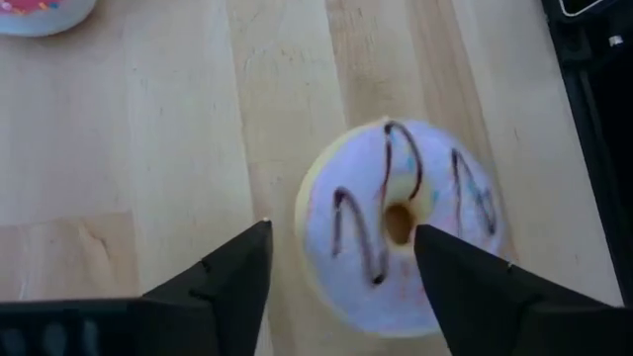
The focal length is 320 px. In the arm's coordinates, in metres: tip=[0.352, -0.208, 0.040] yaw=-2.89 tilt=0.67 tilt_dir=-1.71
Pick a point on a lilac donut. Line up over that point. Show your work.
Lilac donut: pixel (401, 226)
Going straight down, the gripper lands at: (349, 236)
Error right in the picture ≈ 0.022 m
Error up in the picture ≈ 0.004 m
Picture right, in the arm's axes = (cos(yaw), sin(yaw)) = (cos(-2.89), sin(-2.89)) = (-0.969, -0.249)
Picture up, in the arm's axes = (-sin(yaw), cos(yaw)) = (0.249, -0.969)
Move = error right * picture right + error up * picture up = 0.022 * (-0.969, -0.249) + 0.004 * (0.249, -0.969) = (-0.020, -0.009) m
New position = tip + move = (0.352, -0.208) + (-0.020, -0.009) = (0.332, -0.217) m
Length of the move = sqrt((-0.020)^2 + (-0.009)^2) = 0.022 m
Lined up before moving (within 0.02 m)? 0.022 >= 0.02, so no
